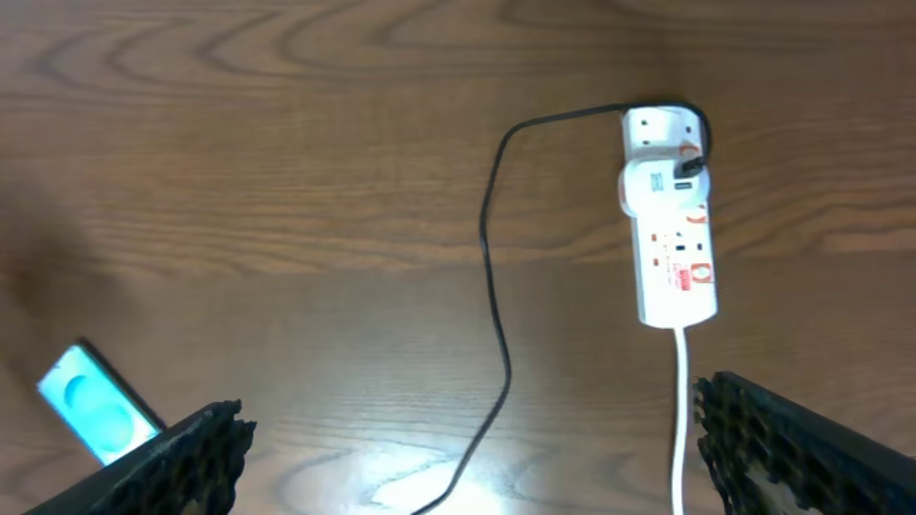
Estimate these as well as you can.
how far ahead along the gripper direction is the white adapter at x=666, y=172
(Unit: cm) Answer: Around 31.5 cm.
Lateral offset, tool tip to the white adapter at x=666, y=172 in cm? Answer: Right 17.7 cm.
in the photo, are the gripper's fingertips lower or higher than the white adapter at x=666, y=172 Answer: Lower.
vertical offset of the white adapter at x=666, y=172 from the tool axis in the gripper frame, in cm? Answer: Down 2.8 cm.
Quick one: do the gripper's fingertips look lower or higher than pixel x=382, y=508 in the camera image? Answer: Higher.
